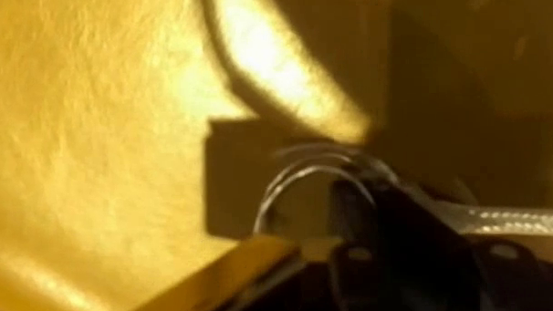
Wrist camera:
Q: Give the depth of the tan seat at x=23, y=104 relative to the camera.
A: 18.0 centimeters
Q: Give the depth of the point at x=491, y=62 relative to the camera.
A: 14.7 centimeters
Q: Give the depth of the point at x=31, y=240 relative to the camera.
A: 19.7 centimeters
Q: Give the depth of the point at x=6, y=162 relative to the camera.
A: 18.8 centimeters
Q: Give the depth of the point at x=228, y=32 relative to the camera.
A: 15.9 centimeters
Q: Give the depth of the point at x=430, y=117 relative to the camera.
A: 15.6 centimeters
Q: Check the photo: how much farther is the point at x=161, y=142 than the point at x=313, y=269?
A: 4.4 centimeters
